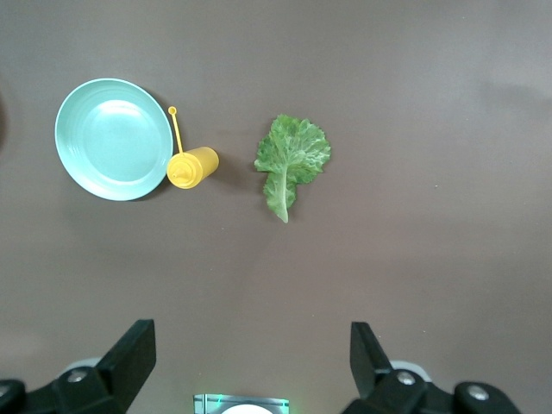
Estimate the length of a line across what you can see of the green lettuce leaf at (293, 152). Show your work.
Real span ~ 14.0 cm
Edge pixels: (265, 194), (312, 124)
Span in pixels = sqrt((312 - 265)**2 + (194 - 124)**2) = 84 px
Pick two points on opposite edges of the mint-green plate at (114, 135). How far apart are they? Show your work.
Real span ~ 19.8 cm
Edge pixels: (114, 78), (114, 199)
Span in pixels = 199 - 78 = 121 px
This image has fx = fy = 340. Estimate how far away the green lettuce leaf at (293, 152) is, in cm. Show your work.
Distance from the camera = focal length * real span / span in pixels = 340 * 14.0 / 84 = 56.7 cm
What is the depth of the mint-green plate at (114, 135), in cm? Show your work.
Distance from the camera = focal length * real span / span in pixels = 340 * 19.8 / 121 = 55.6 cm
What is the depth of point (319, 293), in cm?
62.6
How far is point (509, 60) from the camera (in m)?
0.52
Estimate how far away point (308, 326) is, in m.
0.64
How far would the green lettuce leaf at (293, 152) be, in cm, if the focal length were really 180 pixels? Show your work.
Distance from the camera = focal length * real span / span in pixels = 180 * 14.0 / 84 = 30.0 cm
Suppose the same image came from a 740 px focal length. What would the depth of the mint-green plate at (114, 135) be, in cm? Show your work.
Distance from the camera = focal length * real span / span in pixels = 740 * 19.8 / 121 = 121.1 cm
